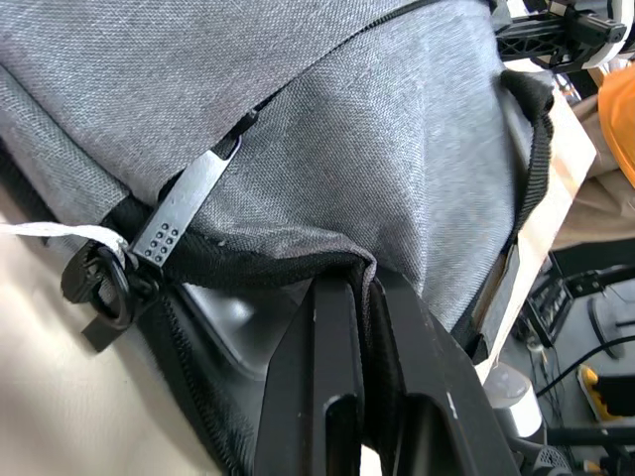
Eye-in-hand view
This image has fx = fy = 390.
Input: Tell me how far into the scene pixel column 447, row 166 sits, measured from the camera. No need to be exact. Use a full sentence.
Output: The depth of pixel column 447, row 166 is 12 centimeters.
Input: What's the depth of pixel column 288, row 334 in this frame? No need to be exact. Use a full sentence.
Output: Seen from the camera, pixel column 288, row 334 lies at a depth of 7 centimeters.
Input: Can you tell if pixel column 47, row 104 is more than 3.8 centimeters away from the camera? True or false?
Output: true
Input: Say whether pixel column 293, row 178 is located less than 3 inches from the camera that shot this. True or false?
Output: false
